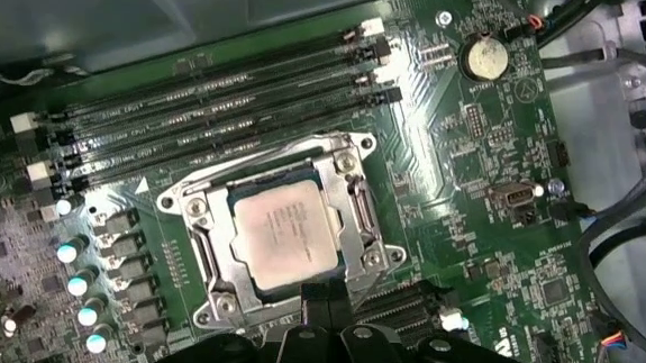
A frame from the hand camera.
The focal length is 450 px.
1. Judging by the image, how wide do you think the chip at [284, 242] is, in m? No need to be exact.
Probably around 0.04 metres.
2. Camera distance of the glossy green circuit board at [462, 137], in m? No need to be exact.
Approximately 0.21 metres.
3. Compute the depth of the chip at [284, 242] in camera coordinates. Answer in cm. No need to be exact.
20 centimetres from the camera.
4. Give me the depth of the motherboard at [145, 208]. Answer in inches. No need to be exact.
8 inches or so.
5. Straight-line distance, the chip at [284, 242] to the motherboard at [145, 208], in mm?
Approximately 64 millimetres.
